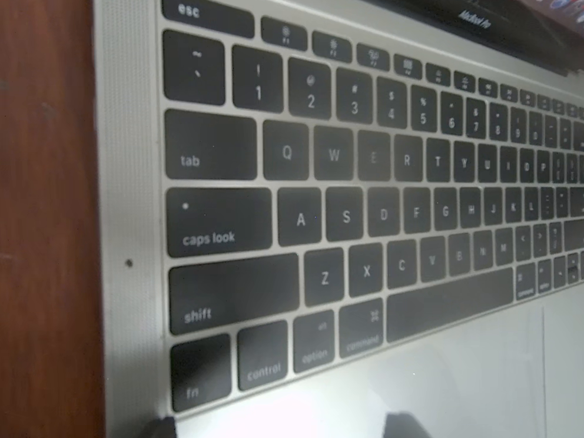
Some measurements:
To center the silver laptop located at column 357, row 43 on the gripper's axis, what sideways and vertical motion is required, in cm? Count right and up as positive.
2.7, 7.2
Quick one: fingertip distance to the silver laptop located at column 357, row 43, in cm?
11.9
